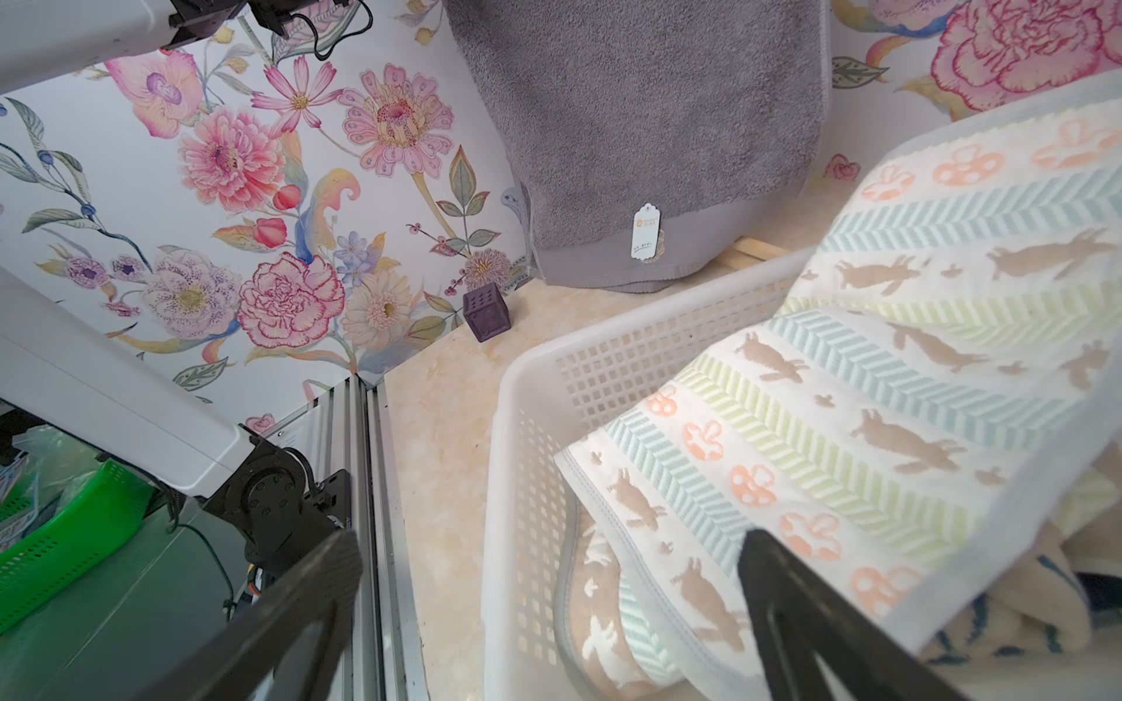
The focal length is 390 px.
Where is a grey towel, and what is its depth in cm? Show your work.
Pixel: (664, 103)
Edge pixels: (497, 128), (821, 128)
Span in the image = 821 - 497 = 324 px
Real span ≈ 37.0 cm
Distance from the camera = focal length * real span / span in the image = 390 * 37.0 / 324 = 44.5 cm
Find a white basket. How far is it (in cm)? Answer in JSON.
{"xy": [586, 375], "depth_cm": 36.4}
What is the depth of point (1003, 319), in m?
0.214
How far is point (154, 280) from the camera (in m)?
0.526
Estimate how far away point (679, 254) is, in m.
0.501
